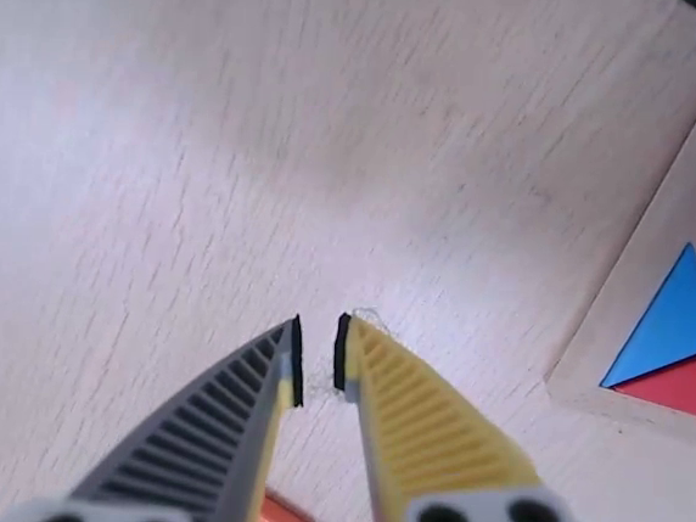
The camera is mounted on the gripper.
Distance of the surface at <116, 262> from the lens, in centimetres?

15.7 centimetres

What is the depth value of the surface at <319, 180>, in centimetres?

14.5 centimetres

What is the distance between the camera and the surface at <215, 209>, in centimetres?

14.9 centimetres

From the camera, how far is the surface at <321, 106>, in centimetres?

13.6 centimetres

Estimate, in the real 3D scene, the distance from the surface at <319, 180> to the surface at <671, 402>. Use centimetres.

12.5 centimetres

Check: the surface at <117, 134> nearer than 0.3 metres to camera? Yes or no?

Yes

